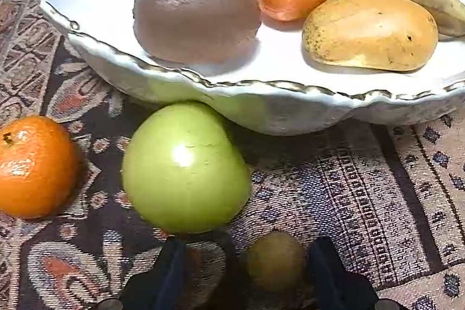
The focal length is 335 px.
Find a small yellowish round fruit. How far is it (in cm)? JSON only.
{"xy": [275, 260], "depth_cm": 11.2}
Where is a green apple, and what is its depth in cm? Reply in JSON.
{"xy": [185, 167], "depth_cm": 10.6}
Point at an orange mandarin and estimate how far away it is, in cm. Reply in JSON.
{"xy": [29, 166], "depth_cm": 11.5}
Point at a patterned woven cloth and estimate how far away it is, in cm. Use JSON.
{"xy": [388, 182], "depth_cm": 14.6}
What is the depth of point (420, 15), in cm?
14.5
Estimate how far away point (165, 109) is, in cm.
11.2
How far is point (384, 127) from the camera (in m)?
0.161
